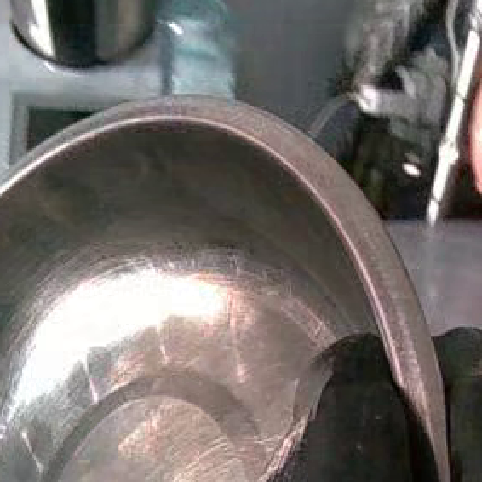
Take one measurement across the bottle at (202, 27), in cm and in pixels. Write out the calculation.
True size ≈ 5.9 cm
Opposite edges: (163, 32), (231, 24)
Size in pixels = √((231 − 163)² + (32 − 24)²) = 68 px
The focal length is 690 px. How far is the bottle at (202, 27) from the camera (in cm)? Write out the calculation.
Distance = focal length × true size ÷ size in pixels = 690 × 5.9 ÷ 68 = 59.9 cm
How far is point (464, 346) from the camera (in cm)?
8.6
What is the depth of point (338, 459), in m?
0.065
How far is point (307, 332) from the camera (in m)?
0.134
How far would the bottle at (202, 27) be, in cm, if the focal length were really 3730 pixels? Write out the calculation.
Distance = focal length × true size ÷ size in pixels = 3730 × 5.9 ÷ 68 = 323.6 cm
